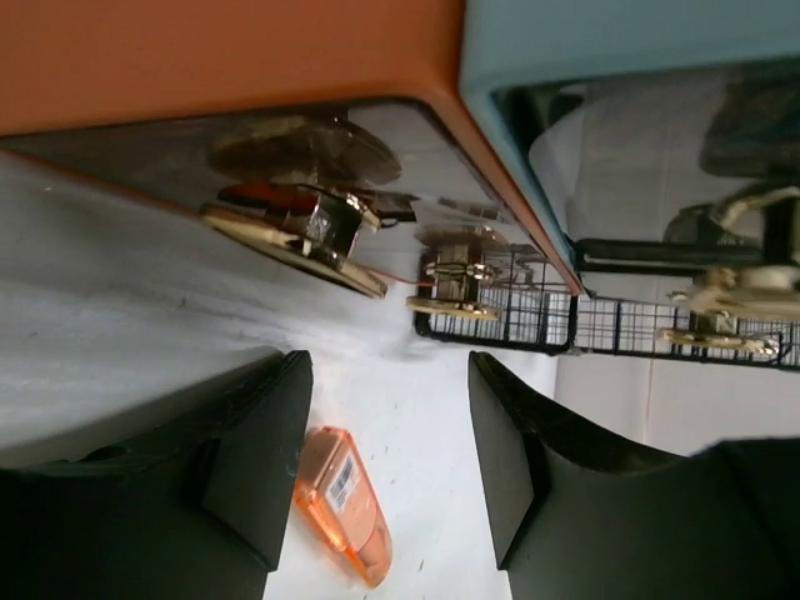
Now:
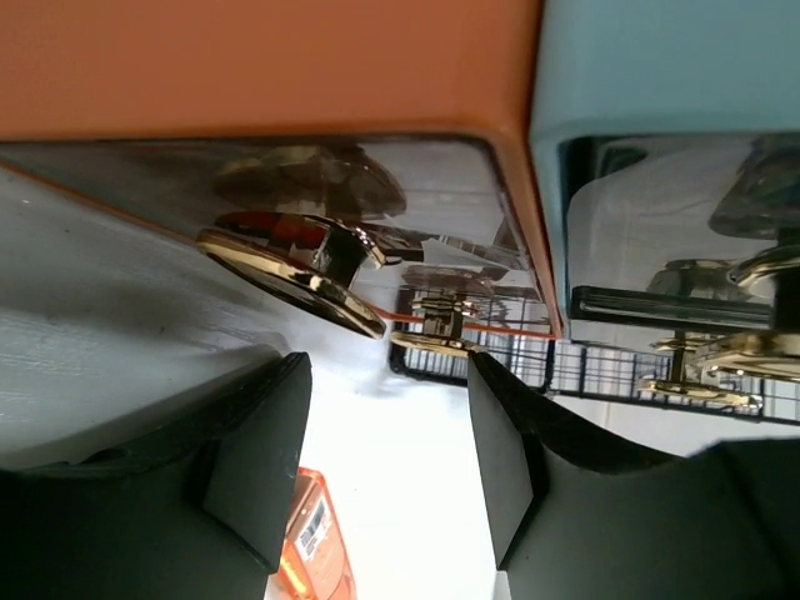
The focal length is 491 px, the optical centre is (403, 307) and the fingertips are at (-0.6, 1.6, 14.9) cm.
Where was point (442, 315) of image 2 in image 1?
[455, 279]
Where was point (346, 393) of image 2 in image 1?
[372, 357]
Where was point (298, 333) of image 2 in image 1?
[317, 301]
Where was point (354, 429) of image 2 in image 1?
[381, 392]
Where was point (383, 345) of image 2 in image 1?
[405, 310]
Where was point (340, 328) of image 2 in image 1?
[358, 294]
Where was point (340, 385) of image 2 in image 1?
[365, 350]
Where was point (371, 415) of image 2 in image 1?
[399, 378]
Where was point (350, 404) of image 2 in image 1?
[376, 369]
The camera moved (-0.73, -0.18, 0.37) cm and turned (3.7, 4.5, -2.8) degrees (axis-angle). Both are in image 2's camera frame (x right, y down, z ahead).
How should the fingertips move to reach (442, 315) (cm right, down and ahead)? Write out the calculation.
Match in image 1: (455, 279)
Lens distortion: small
Corrected for the turn = (455, 279) rotated by (-3.7, -4.5, 2.8) degrees = (417, 312)
Disparity in x = 417 − 442 = -25 px
Pixels from centre = 417 − 403 = 14 px
Depth = (focal length × move right − pixels from centre × move ahead) / disparity = (491 × (-0.73) − 14 × 0.37) / (-25) = (-358.43 − 5.18) / (-25) = -363.61 / (-25) = 14.5 cm
Right of the camera = (x − centre x) × depth / focal length = (442 − 403) × 14.5 / 491 = 1.2 cm
Down from the camera = (y − centre y) × depth / focal length = (315 − 307) × 14.5 / 491 = 0.2 cm
Offset = (right, down, depth) − fingertips = (1.2, 0.2, 14.5) − (-0.6, 1.6, 14.9) = (1.8, -1.4, -0.4) cm
Would the fingertips close on that exact spot? maybe
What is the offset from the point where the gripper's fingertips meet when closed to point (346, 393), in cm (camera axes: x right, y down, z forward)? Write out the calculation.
Match in image 1: (372, 357)
Lens distortion: small
Corrected for the turn = (372, 357) rotated by (-3.7, -4.5, 2.8) degrees = (329, 387)
Disparity in x = 329 − 346 = -17 px
Pixels from centre = 329 − 403 = -74 px
Depth = (focal length × move right − pixels from centre × move ahead) / disparity = (491 × (-0.73) − (-74) × 0.37) / (-17) = (-358.43 − (-27.38)) / (-17) = -331.05 / (-17) = 19.5 cm
Right of the camera = (x − centre x) × depth / focal length = (346 − 403) × 19.5 / 491 = -2.3 cm
Down from the camera = (y − centre y) × depth / focal length = (393 − 307) × 19.5 / 491 = 3.4 cm
Offset = (right, down, depth) − fingertips = (-2.3, 3.4, 19.5) − (-0.6, 1.6, 14.9) = (-1.7, 1.8, 4.6) cm
Would the fingertips close on that exact spot? no
